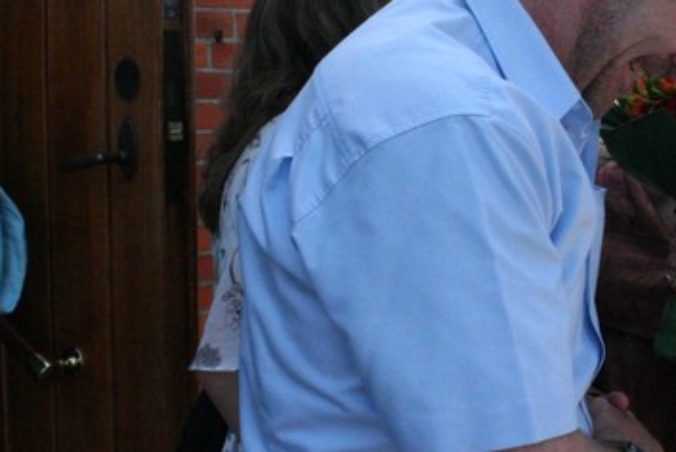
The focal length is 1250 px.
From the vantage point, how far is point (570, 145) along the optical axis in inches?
54.9

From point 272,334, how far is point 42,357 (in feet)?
5.85

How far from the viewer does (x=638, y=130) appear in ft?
6.41

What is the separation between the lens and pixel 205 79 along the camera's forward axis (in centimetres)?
314

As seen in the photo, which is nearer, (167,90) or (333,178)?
(333,178)

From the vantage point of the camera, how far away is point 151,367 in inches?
118

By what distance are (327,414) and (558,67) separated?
48 cm

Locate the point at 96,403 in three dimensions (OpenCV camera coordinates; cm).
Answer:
(-58, 43, 310)

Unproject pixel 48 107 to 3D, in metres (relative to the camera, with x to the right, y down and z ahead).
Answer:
(-0.72, -0.30, 3.17)

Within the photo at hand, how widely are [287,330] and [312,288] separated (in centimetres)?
9

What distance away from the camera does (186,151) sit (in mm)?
2918

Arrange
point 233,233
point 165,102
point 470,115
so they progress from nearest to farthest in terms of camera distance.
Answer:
1. point 470,115
2. point 233,233
3. point 165,102

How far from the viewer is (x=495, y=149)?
125cm

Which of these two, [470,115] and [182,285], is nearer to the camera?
[470,115]

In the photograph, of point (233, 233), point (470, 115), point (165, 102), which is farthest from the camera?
point (165, 102)

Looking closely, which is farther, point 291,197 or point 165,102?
point 165,102

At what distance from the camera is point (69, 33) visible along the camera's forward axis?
309 centimetres

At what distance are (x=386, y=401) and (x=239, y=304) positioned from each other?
3.09 feet

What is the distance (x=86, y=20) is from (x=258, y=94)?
0.86m

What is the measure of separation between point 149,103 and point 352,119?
65.5 inches

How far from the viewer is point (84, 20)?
9.95 feet

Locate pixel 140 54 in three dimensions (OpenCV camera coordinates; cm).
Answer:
(-45, -40, 290)

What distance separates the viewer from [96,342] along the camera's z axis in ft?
10.1
